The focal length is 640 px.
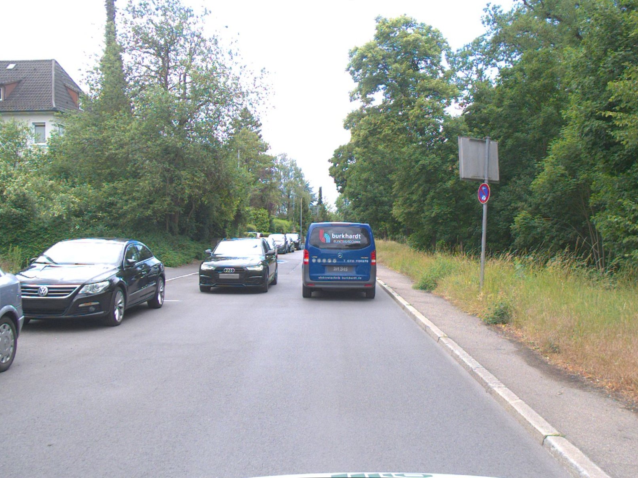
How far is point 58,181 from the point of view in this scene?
1279 inches

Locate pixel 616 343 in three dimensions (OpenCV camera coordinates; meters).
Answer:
(3.22, 1.08, 6.83)

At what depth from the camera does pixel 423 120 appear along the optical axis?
3658 centimetres

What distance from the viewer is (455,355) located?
8.41 m

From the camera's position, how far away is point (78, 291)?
1026 centimetres

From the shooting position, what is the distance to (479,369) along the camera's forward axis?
23.5 ft

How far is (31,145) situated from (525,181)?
3210 centimetres

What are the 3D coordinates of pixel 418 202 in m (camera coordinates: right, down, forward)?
(6.03, -2.11, 38.57)

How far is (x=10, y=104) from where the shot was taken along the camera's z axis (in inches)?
1780

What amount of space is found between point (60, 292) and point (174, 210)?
21929mm

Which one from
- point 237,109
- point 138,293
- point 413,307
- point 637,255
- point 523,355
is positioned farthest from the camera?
point 237,109

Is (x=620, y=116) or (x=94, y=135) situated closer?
(x=620, y=116)

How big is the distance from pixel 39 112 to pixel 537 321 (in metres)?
41.9

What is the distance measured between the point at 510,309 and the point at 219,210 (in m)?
29.0

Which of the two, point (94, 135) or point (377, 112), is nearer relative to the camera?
point (94, 135)

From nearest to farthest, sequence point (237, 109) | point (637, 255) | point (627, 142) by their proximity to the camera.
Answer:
point (637, 255) → point (627, 142) → point (237, 109)

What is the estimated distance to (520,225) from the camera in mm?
29816

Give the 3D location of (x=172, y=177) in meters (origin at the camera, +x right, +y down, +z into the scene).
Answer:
(-7.63, -3.05, 33.89)

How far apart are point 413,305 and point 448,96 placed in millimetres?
25990

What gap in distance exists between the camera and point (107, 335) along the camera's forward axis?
1005cm

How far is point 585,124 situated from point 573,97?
241 cm

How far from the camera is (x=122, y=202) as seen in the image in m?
29.5

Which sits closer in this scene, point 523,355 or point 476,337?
point 523,355
